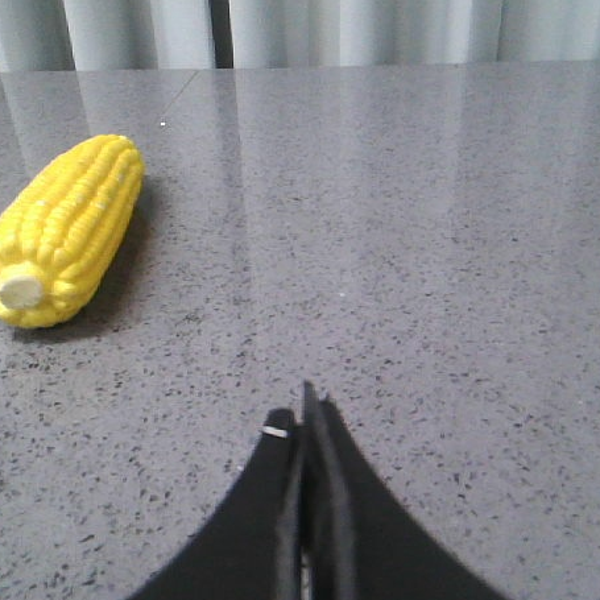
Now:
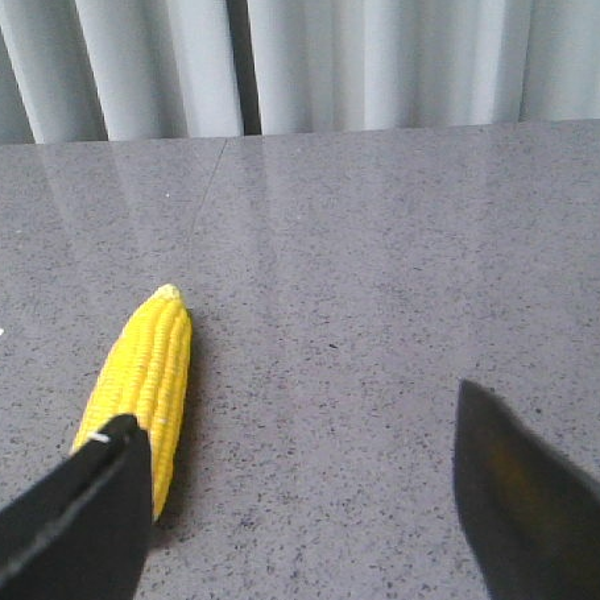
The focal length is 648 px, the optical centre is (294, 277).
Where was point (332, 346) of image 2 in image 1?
[297, 199]
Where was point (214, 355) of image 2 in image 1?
[168, 205]
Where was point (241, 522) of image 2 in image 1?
[186, 318]
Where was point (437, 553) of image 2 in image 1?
[402, 337]
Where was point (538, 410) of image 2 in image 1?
[515, 239]
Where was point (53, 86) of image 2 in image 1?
[20, 10]
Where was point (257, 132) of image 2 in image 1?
[230, 67]
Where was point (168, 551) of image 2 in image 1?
[99, 339]
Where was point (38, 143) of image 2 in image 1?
[2, 71]
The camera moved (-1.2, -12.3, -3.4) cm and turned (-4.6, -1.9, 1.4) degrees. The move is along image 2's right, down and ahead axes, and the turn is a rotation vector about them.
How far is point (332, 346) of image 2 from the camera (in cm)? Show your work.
In image 1: (297, 199)
Lens distortion: small
Without the rotation = (297, 199) rotated by (4.6, 1.9, -1.4) degrees = (316, 145)
Shift in y = 145 - 346 = -201 px
Pixels from centre = 145 - 277 = -132 px
Depth = (focal length * move down - pixels from centre * move ahead) / shift = (648 * (-12.3) - (-132) * (-3.4)) / (-201) = (-7970.4 - 448.8) / (-201) = -8419.2 / (-201) = 41.9 cm
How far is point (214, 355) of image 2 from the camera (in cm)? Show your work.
In image 1: (168, 205)
Lens distortion: small
Without the rotation = (168, 205) rotated by (4.6, 1.9, -1.4) degrees = (186, 155)
Shift in y = 155 - 355 = -200 px
Pixels from centre = 155 - 277 = -122 px
Depth = (focal length * move down - pixels from centre * move ahead) / shift = (648 * (-12.3) - (-122) * (-3.4)) / (-200) = (-7970.4 - 414.8) / (-200) = -8385.2 / (-200) = 41.9 cm
